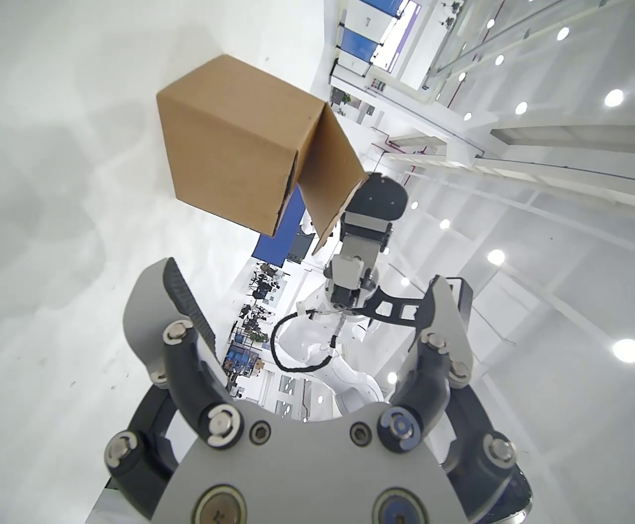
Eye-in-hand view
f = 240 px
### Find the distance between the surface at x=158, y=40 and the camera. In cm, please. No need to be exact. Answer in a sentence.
From the viewpoint of this photo, the surface at x=158, y=40 is 10 cm away.

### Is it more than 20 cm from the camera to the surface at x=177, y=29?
No.

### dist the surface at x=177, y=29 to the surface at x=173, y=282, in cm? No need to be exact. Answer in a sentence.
The surface at x=173, y=282 lies at a distance from the surface at x=177, y=29 of about 13 cm.

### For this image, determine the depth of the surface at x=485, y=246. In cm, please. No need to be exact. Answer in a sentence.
The z-distance from the camera to the surface at x=485, y=246 is 831 cm.

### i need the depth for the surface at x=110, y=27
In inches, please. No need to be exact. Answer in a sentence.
The distance between the lens and the surface at x=110, y=27 is 3 in.

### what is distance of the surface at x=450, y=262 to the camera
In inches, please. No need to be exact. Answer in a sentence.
The range from the camera to the surface at x=450, y=262 is 338 in.

